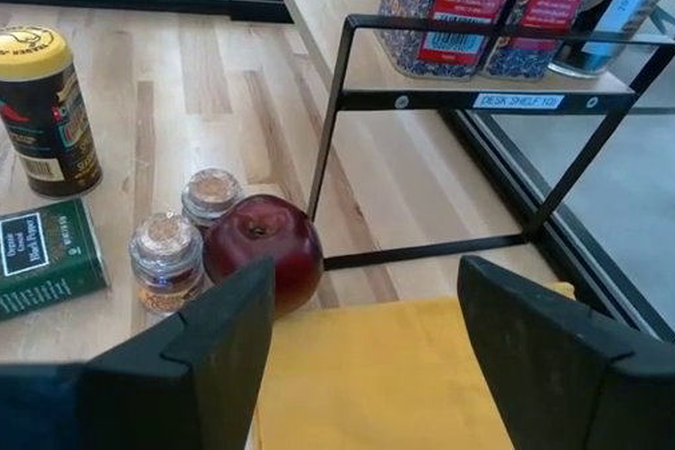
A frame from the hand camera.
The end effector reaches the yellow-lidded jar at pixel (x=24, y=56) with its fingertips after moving 184mm to the left, 50mm up and 163mm forward.
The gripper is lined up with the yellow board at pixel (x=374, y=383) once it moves 17mm to the right and 131mm down.
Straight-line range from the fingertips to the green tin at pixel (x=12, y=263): 226mm.
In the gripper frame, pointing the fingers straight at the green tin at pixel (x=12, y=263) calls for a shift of 185mm to the left and 57mm down.
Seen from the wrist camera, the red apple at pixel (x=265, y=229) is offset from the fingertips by 45mm to the left.
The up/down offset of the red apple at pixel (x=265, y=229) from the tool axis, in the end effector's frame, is 38mm down.
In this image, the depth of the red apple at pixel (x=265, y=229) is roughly 236mm.
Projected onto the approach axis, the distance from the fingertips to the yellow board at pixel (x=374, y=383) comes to 105mm.
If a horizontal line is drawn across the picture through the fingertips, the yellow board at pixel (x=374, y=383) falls below it.
